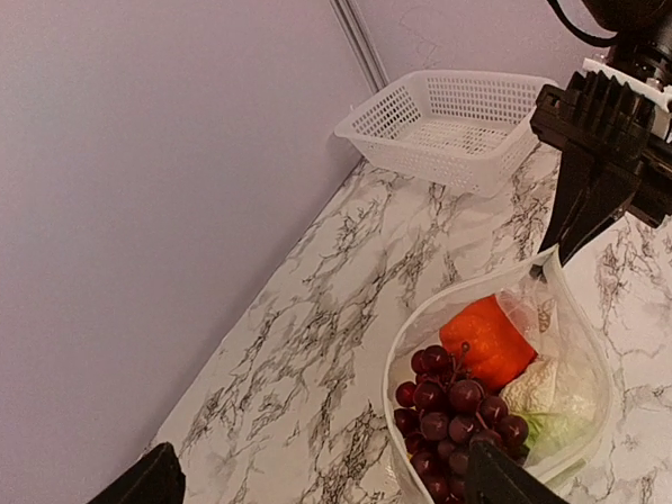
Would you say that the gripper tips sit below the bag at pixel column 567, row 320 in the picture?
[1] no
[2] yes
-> [2] yes
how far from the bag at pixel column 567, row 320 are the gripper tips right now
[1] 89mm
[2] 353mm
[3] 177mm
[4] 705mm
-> [3] 177mm
